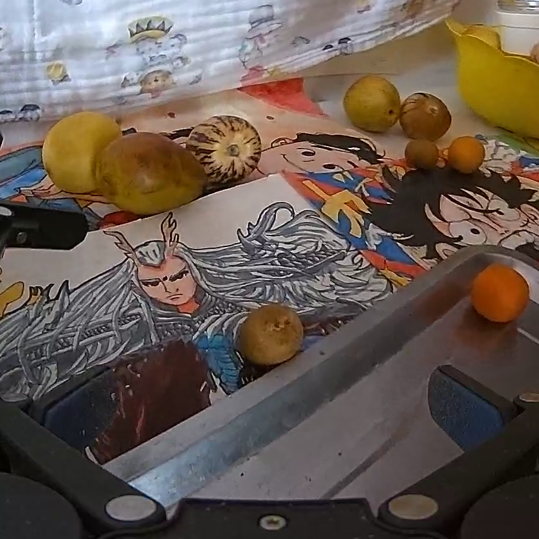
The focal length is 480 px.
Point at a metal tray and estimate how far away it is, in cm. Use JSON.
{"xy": [340, 421], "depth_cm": 18.6}
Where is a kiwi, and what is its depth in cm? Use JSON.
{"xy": [269, 339], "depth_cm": 19.3}
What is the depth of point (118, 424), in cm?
16.7
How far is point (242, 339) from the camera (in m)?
0.199
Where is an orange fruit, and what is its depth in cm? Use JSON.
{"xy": [498, 287], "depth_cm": 23.1}
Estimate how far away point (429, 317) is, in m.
0.236
